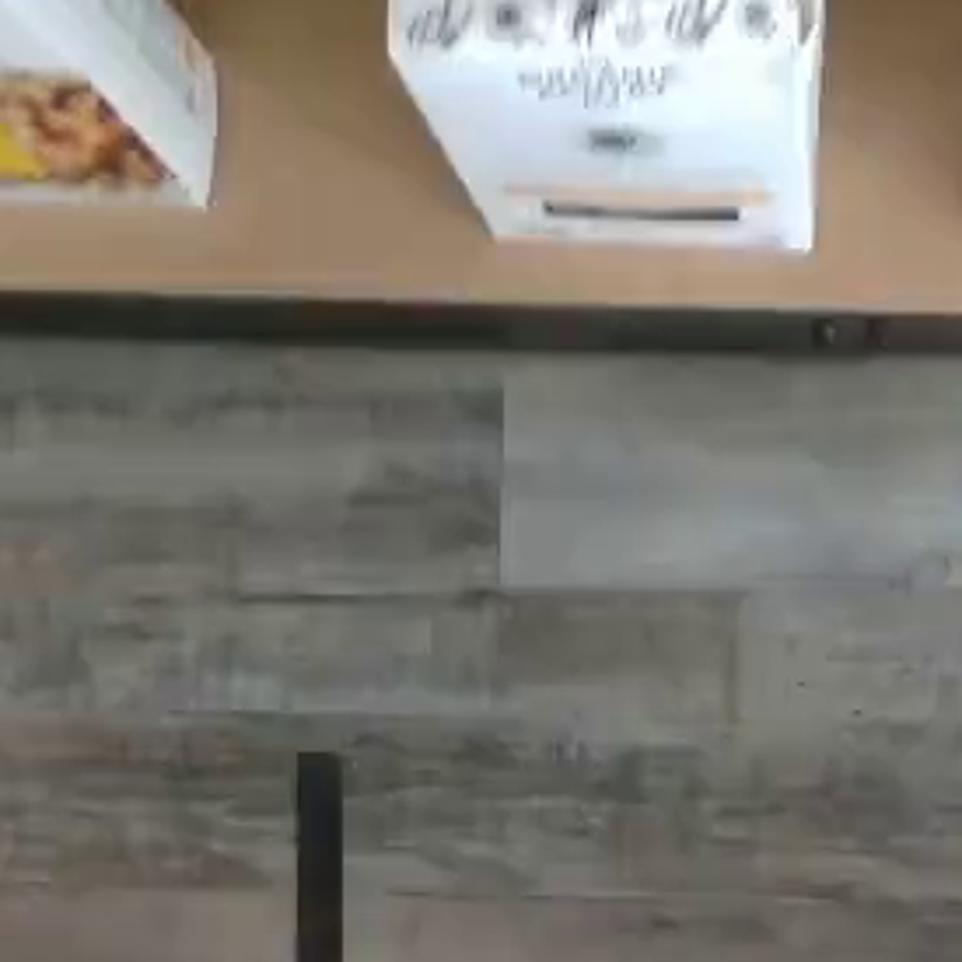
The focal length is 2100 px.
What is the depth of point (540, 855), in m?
0.846
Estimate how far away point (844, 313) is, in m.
0.789
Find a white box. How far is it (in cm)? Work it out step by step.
Location: (606, 29)
Edge pixels: (397, 59), (820, 59)
Span in the image = 820 − 397 = 423 px
Real span ≈ 12.3 cm
Depth = focal length × real span / span in the image = 2100 × 12.3 / 423 = 61.1 cm
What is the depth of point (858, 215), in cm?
78.0
